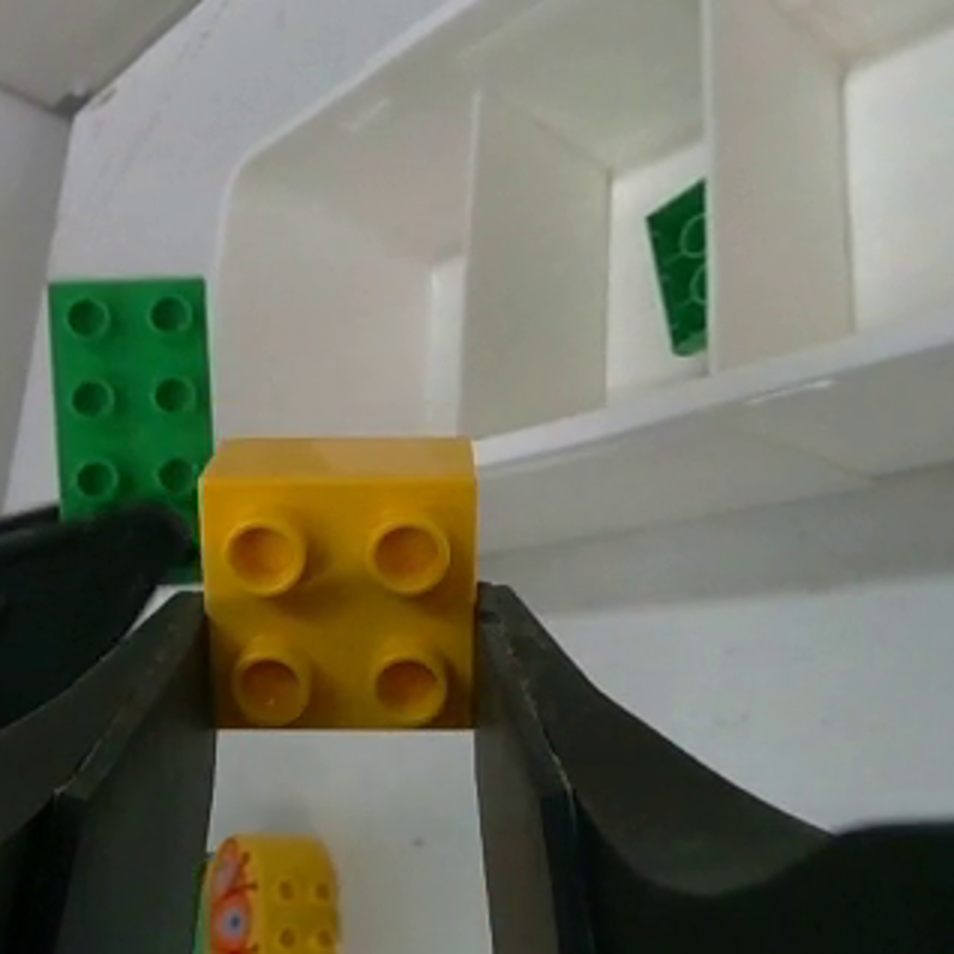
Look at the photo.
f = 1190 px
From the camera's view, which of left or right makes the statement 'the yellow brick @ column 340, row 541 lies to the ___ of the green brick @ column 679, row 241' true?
left

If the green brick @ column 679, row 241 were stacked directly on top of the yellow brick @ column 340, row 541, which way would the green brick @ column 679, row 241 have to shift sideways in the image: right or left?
left

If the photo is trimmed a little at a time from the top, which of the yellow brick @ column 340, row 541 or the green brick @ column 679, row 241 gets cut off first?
the green brick

